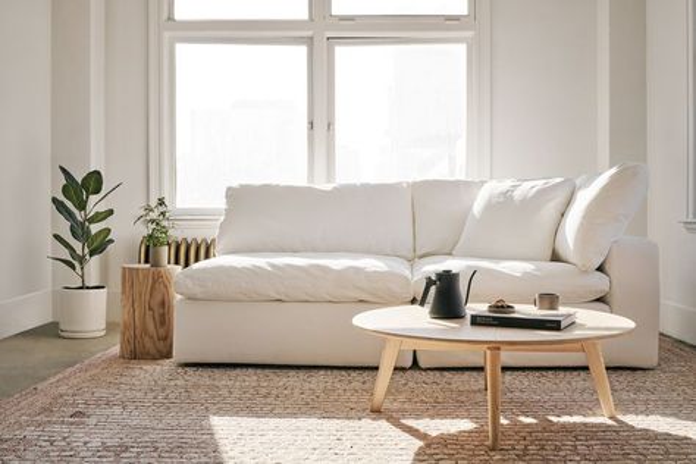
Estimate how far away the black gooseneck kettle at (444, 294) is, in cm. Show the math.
Edge pixels: (419, 305), (476, 270)
Real size ≈ 21.6 cm
Apparent size = √((476 - 419)² + (305 - 270)²) = 67 px
Focal length ≈ 800 px
Distance from the camera = focal length × real size / apparent size = 800 × 21.6 / 67 = 257.9 cm
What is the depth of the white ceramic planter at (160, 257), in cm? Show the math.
Edge pixels: (159, 245), (159, 267)
Real size ≈ 10.4 cm
Apparent size = 267 - 245 = 22 px
Distance from the camera = focal length × real size / apparent size = 800 × 10.4 / 22 = 378.2 cm
